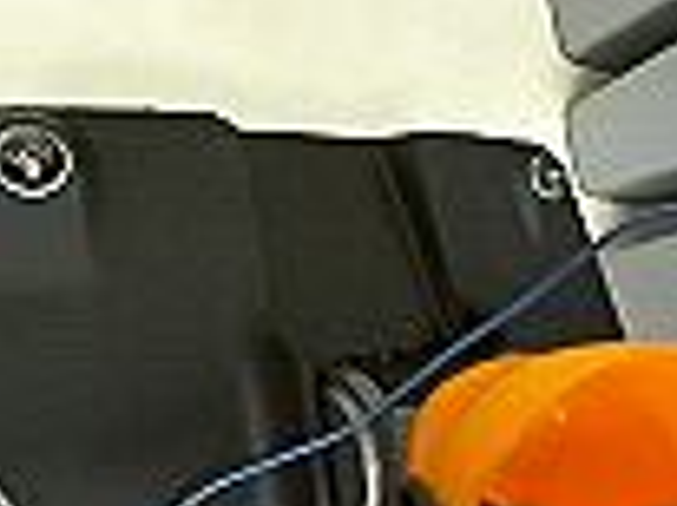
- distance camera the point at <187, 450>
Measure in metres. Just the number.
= 0.406
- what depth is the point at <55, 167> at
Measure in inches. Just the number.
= 17.2
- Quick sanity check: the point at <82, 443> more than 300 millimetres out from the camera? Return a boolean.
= true
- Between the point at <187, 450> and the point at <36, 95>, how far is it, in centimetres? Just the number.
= 51.1
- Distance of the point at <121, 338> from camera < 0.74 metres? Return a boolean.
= true
